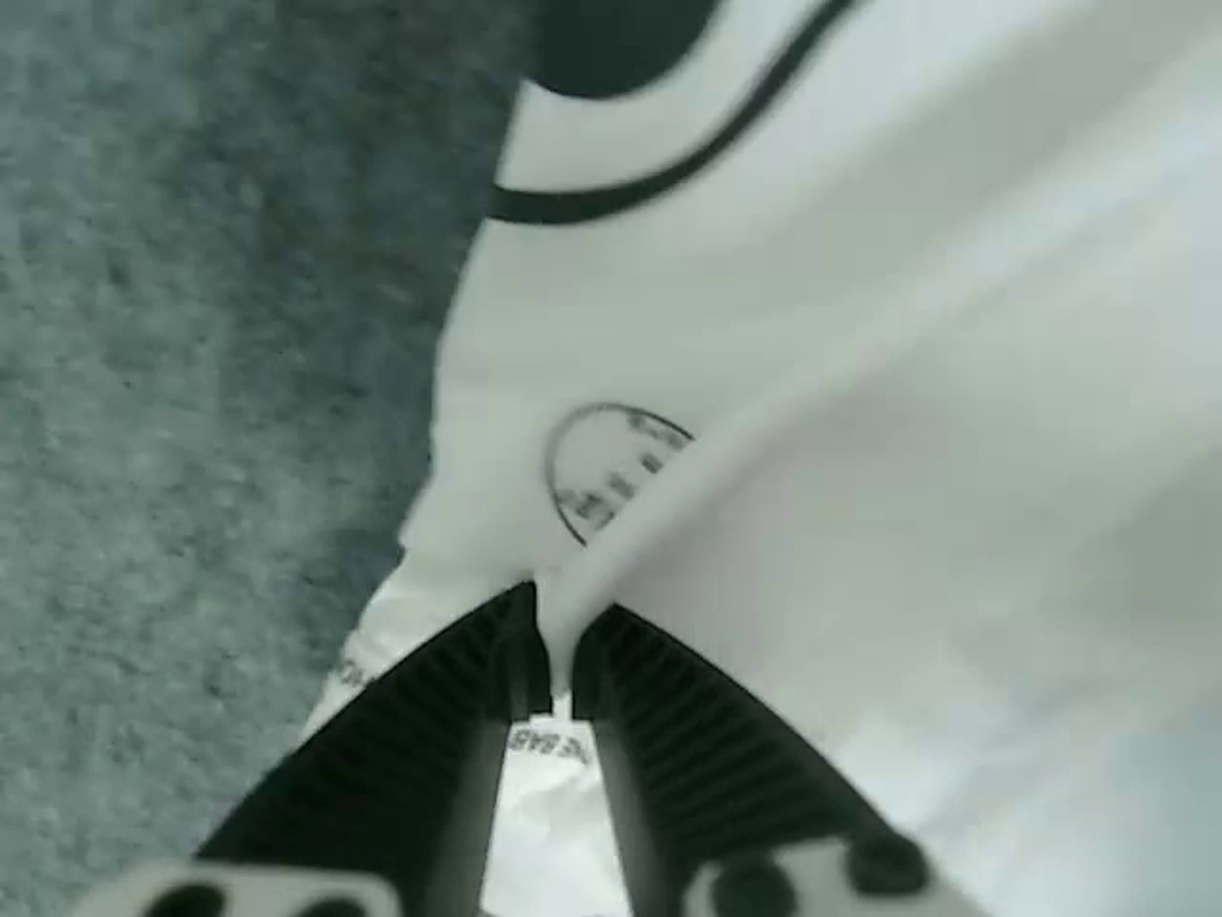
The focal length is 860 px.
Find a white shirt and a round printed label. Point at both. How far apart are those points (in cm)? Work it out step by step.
White shirt: pixel (915, 381), depth ≈ 14.0 cm
Round printed label: pixel (611, 469), depth ≈ 14.7 cm
Offset in the image plane ≈ 5.1 cm
Depth offset = 14.7 - 14.0 = 0.7 cm
Straight-line distance = √(offset in the image plane² + depth offset²) = √(5.1² + 0.7²) = 5.1 cm
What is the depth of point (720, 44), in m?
0.127
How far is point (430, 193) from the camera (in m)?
0.137
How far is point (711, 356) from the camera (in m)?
0.141
